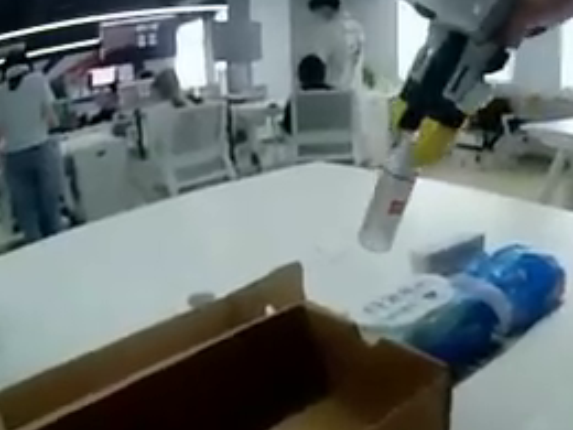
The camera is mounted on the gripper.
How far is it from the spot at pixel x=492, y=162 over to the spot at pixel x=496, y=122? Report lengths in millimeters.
433 millimeters.
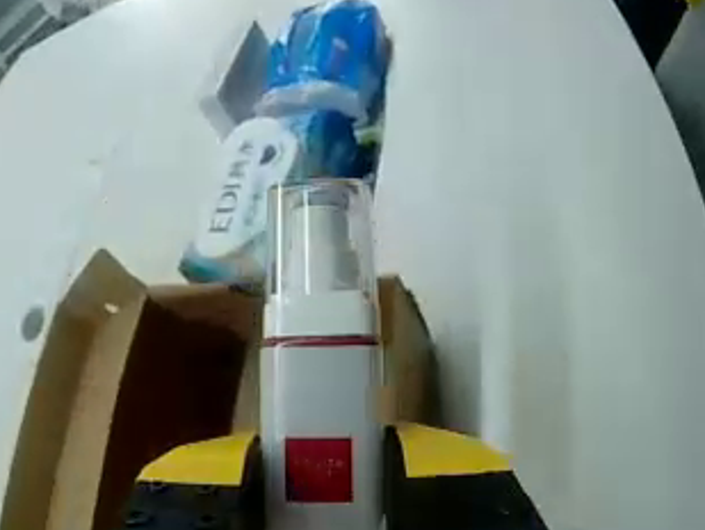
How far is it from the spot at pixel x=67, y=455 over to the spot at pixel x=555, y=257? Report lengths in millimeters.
392 millimeters.
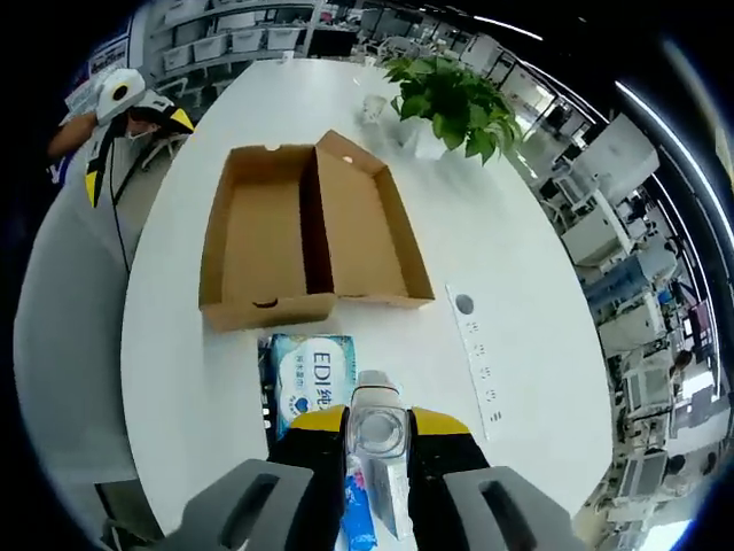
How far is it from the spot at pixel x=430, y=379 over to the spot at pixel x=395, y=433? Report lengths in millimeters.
265 millimeters.
